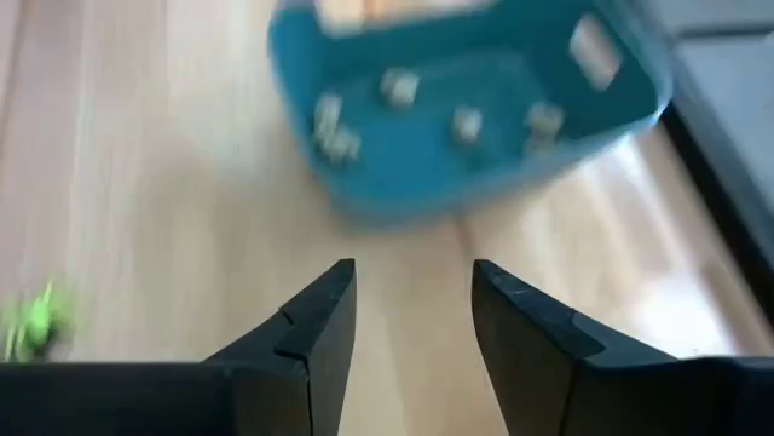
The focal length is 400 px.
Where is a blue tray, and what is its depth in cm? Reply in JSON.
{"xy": [466, 109], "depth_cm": 21.9}
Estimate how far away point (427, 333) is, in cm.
17.6
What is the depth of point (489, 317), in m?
0.09
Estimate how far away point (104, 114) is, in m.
0.20
